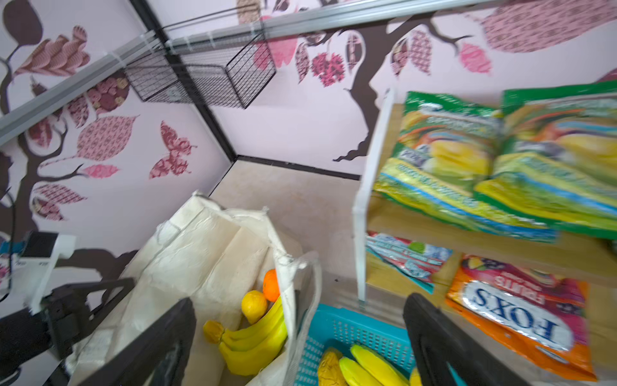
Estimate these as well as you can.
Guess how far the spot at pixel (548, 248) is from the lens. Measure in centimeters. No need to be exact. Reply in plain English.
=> Approximately 16 cm.
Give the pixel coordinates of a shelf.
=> (362, 207)
